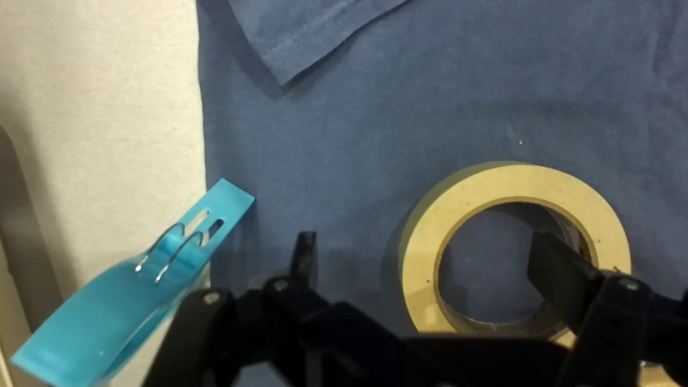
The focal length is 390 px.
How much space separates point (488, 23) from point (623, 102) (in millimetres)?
82

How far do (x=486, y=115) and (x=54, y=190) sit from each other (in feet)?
0.810

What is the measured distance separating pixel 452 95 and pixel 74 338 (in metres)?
0.191

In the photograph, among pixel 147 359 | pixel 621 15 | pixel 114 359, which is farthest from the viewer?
pixel 147 359

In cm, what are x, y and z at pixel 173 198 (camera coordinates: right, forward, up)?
(-9.8, 22.6, -0.2)

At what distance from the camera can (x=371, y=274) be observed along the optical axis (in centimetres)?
22.8

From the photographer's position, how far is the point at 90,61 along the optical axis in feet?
0.703

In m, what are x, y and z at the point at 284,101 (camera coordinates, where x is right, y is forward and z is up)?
(-0.033, 0.211, 0.049)

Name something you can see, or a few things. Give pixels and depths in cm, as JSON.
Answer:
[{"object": "blue clip", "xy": [124, 301], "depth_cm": 13.9}]

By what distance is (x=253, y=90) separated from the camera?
211 millimetres

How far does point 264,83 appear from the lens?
21.0cm

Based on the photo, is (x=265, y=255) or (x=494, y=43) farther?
(x=265, y=255)

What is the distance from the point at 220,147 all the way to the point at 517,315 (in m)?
0.195

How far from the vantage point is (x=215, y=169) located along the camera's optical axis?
220mm

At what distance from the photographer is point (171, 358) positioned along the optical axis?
0.285 feet

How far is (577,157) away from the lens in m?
0.211

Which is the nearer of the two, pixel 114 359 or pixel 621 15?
pixel 114 359

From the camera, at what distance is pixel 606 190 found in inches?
8.44
